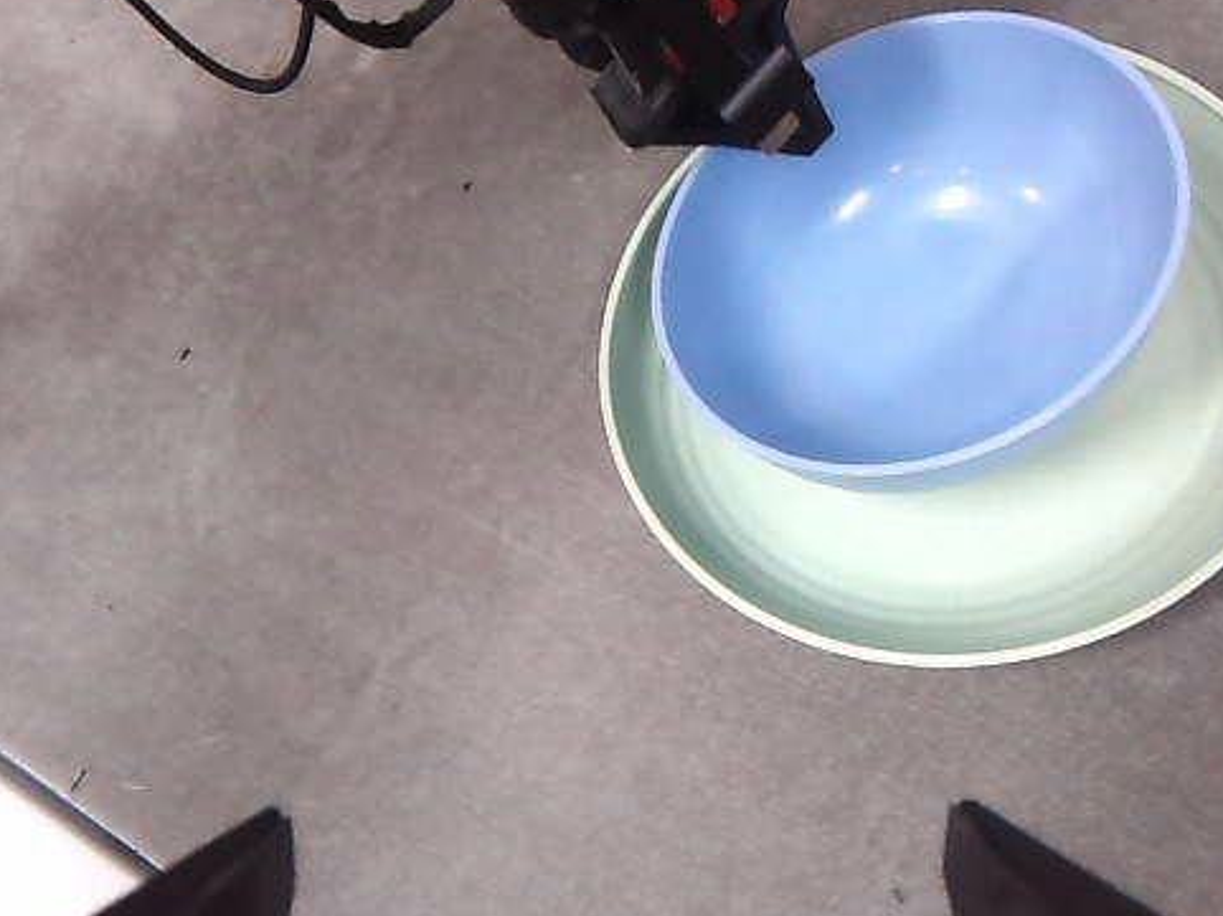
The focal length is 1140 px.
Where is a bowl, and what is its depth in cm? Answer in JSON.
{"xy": [929, 242], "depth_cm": 35.7}
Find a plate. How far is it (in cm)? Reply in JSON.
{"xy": [1211, 470], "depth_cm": 31.3}
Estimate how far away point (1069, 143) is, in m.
0.326
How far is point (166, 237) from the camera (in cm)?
44.6
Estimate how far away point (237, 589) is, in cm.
38.9
